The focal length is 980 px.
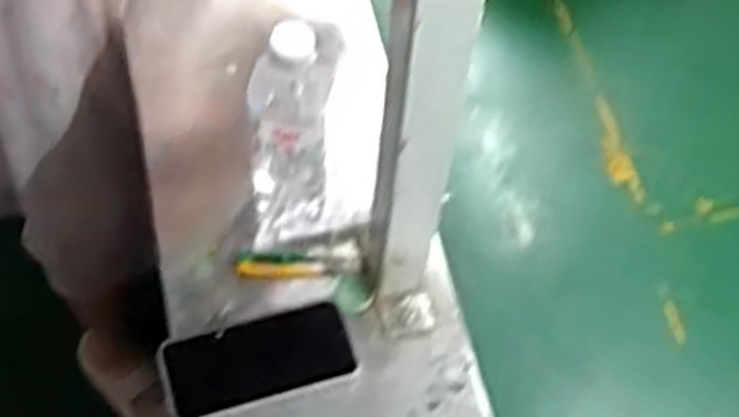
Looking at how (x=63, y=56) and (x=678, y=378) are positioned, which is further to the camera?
(x=63, y=56)

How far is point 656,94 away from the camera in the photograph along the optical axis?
37.54 inches

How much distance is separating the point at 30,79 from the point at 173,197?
0.232 metres

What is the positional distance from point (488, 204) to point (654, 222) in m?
0.150

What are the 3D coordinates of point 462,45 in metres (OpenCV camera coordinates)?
(0.050, -0.088, 0.540)

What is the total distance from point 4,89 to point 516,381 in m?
0.586

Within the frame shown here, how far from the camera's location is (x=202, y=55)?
36.12 inches

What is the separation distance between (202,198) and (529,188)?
293 millimetres

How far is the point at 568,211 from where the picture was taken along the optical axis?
889 mm

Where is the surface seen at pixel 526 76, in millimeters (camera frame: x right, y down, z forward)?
(150, -125, 947)

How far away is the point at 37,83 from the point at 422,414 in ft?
1.680

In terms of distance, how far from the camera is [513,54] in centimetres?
95.8

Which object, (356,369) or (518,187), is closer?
(356,369)

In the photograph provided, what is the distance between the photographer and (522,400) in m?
0.798

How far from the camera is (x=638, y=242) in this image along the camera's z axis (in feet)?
2.879

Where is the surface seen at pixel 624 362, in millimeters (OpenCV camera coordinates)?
(214, 130, 821)

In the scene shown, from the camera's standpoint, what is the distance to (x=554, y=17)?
38.82 inches

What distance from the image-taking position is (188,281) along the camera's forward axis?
0.810m

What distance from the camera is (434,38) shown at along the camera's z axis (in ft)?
1.730

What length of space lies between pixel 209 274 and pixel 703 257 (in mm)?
430
